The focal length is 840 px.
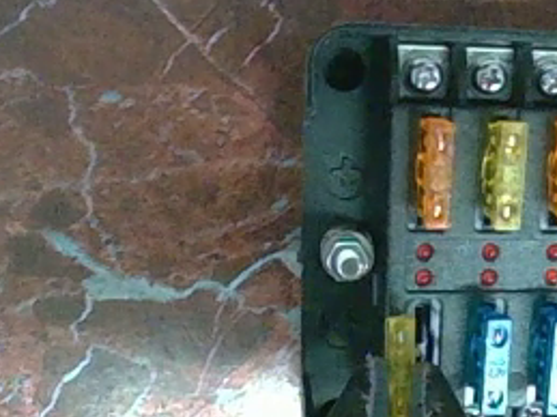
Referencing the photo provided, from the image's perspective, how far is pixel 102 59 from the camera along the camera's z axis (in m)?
0.170

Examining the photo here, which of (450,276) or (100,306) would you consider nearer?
(450,276)

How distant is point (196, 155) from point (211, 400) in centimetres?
5.3

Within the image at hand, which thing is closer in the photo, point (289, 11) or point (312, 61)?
point (312, 61)

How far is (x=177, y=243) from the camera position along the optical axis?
17.7 cm

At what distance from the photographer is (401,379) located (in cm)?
14.3

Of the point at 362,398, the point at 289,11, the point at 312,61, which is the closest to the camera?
the point at 362,398

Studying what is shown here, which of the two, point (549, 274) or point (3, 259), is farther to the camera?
point (3, 259)

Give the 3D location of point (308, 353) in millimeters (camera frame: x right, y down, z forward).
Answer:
(6, 27, 158)

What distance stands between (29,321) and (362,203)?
0.244ft

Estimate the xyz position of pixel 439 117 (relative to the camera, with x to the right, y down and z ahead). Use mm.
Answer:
(28, -16, 146)

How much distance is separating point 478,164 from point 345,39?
0.104ft

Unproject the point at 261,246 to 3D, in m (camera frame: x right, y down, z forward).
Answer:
(-0.003, 0.008, 0.177)

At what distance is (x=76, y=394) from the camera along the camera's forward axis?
182mm

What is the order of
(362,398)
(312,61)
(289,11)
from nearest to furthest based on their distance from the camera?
(362,398)
(312,61)
(289,11)

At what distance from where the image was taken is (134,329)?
0.589 ft

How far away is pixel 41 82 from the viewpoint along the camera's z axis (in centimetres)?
17.1

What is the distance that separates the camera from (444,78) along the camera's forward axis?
14.6cm

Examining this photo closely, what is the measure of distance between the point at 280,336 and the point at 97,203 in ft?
0.151

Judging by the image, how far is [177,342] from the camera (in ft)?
0.591

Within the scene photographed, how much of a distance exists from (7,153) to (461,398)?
10.0 centimetres

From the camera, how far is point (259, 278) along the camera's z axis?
178mm
